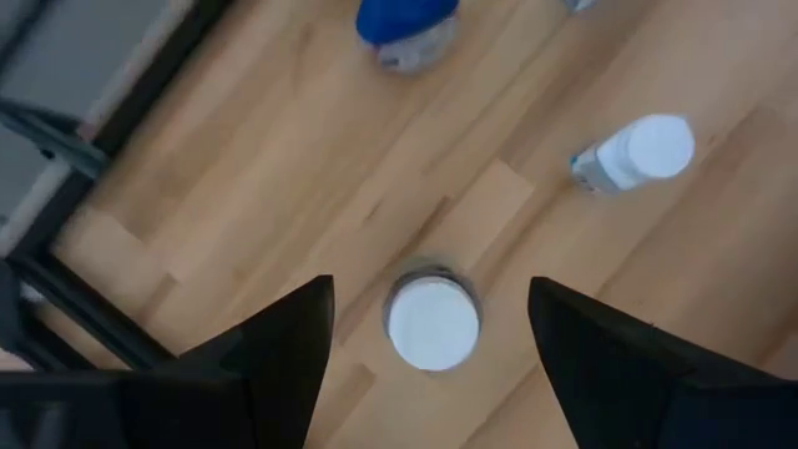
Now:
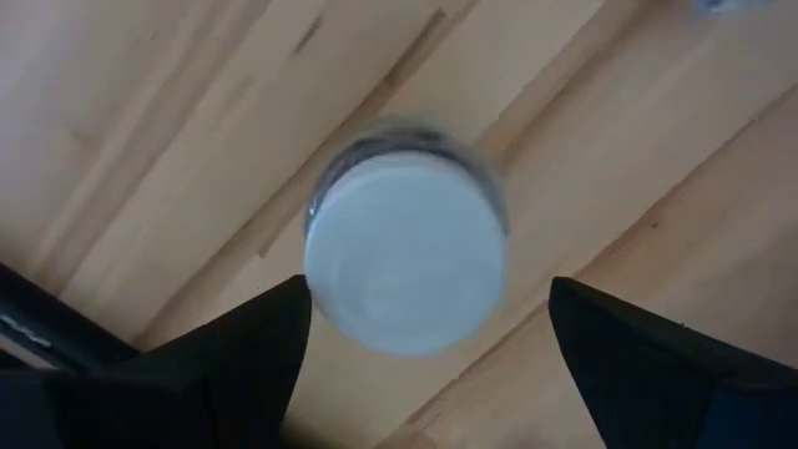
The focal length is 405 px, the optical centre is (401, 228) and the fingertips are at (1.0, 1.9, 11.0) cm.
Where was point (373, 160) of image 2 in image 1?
[415, 282]
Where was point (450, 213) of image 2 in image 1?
[453, 306]
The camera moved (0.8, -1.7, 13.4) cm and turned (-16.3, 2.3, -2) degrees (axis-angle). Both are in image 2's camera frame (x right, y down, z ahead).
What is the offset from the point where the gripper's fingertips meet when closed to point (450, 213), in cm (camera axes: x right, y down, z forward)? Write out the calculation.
Match in image 1: (453, 306)
Lens distortion: small, but there's too little parallax to triangulate reliably
Estimated depth ≈ 9.2 cm
Right of the camera = (x - centre x) · depth / focal length = (450 - 401) · 9.2 / 405 = 1.1 cm
Down from the camera = (y - centre y) · depth / focal length = (213 - 228) · 9.2 / 405 = -0.3 cm
From the fingertips = (right, down, depth) - fingertips = (1.1, -0.3, 9.2) - (1.0, 1.9, 11.0) = (0.1, -2.2, -1.8) cm
Between the fingers? no
